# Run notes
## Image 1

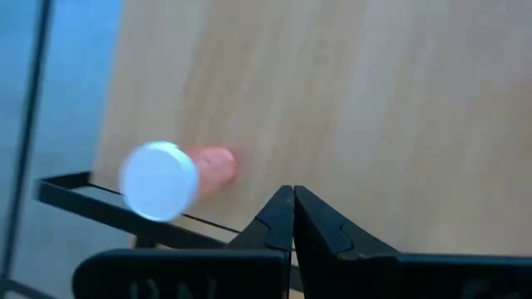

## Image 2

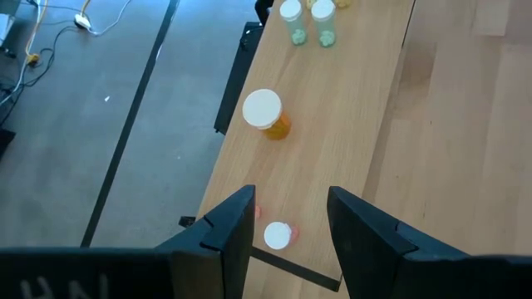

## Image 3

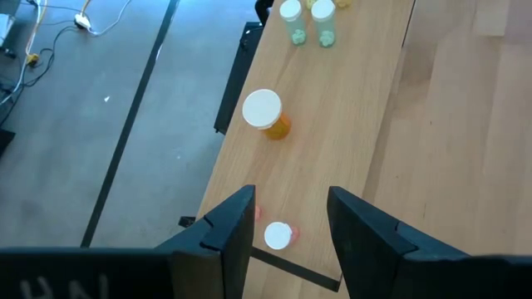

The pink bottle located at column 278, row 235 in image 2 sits 11 inches from the camera.
